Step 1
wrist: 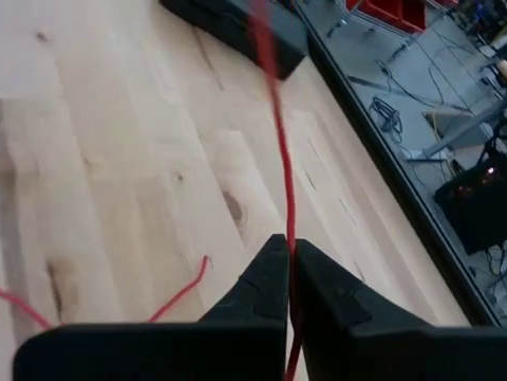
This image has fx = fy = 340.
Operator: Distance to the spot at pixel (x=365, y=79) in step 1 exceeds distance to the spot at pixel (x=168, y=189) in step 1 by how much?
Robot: 242.7 centimetres
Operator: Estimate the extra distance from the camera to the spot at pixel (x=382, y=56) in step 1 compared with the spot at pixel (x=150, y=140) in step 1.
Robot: 295.8 centimetres
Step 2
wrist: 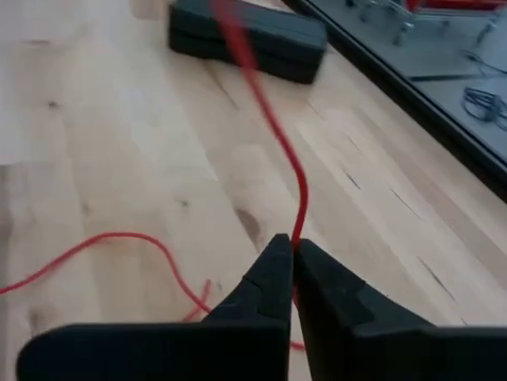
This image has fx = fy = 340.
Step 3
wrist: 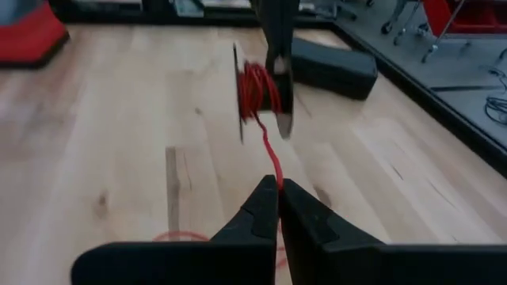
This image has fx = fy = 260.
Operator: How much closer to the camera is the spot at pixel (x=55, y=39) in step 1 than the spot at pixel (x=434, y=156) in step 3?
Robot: 6.1 centimetres
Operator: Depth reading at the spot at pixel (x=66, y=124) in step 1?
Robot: 20.9 centimetres
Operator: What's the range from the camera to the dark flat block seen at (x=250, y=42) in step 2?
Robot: 33.0 centimetres
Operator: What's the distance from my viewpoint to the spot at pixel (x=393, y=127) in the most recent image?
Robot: 33.2 centimetres
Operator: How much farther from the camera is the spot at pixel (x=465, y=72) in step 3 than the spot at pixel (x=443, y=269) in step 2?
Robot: 215.5 centimetres
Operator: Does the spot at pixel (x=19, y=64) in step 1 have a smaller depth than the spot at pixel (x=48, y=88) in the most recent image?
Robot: Yes
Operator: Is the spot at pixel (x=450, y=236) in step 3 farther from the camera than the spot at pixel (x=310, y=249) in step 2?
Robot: Yes
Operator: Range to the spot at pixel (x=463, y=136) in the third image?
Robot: 32.3 centimetres
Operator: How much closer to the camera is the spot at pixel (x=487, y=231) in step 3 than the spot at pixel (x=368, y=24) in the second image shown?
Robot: 249.7 centimetres
